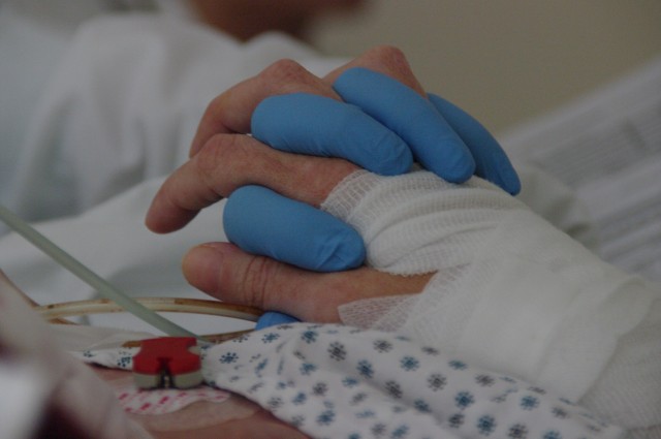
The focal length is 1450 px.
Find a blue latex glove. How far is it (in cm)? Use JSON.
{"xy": [364, 143], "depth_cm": 58.7}
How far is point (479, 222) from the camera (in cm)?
56.9
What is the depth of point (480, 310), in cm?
53.7
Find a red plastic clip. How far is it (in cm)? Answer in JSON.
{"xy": [167, 363], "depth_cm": 52.4}
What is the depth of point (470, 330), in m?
0.537
